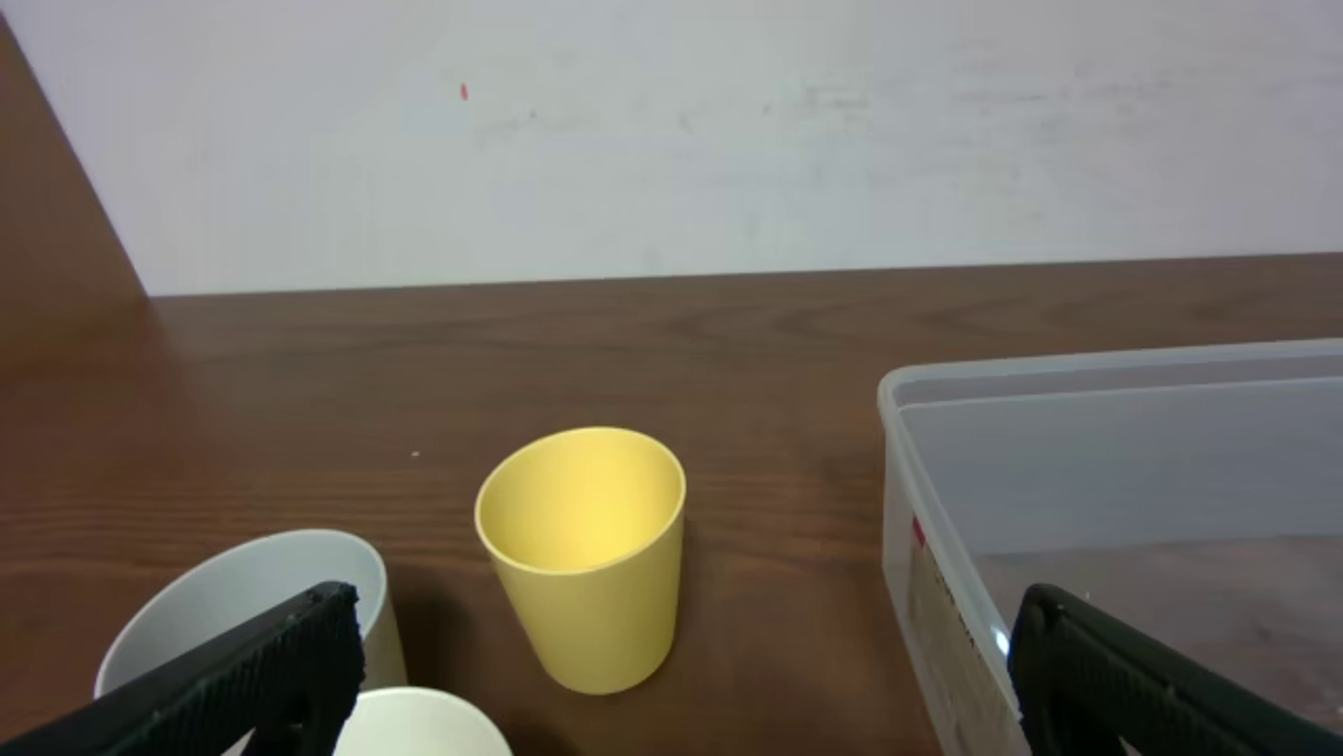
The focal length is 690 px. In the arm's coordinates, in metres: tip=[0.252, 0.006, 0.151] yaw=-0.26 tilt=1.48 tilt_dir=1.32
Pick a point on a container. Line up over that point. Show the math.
Container: at (1121, 475)
Where the gripper would land: below the image
Offset right in the image: about 0.191 m
Offset up in the image: about 0.171 m
Image right, in the arm's axes = (cos(yaw), sin(yaw)) = (cos(-0.26), sin(-0.26)) = (0.966, -0.257)
Image up, in the arm's axes = (-sin(yaw), cos(yaw)) = (0.257, 0.966)
Move = offset right * image right + offset up * image up = 0.191 * (0.966, -0.257) + 0.171 * (0.257, 0.966) = (0.228, 0.116) m
Goal = tip + move = (0.252, 0.006) + (0.228, 0.116) = (0.480, 0.122) m
Length of the move = sqrt(0.228^2 + 0.116^2) = 0.256 m
Already lined up (within 0.02 m)? 0.256 >= 0.02, so no
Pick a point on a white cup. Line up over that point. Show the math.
White cup: at (282, 563)
Where the gripper would land: below the image
Offset right in the image: about -0.152 m
Offset up in the image: about 0.115 m
Image right, in the arm's axes = (cos(yaw), sin(yaw)) = (cos(-0.26), sin(-0.26)) = (0.966, -0.257)
Image up, in the arm's axes = (-sin(yaw), cos(yaw)) = (0.257, 0.966)
Move = offset right * image right + offset up * image up = -0.152 * (0.966, -0.257) + 0.115 * (0.257, 0.966) = (-0.117, 0.150) m
Goal = tip + move = (0.252, 0.006) + (-0.117, 0.150) = (0.135, 0.156) m
Length of the move = sqrt((-0.117)^2 + 0.150^2) = 0.190 m
Already lined up (within 0.02 m)? 0.190 >= 0.02, so no
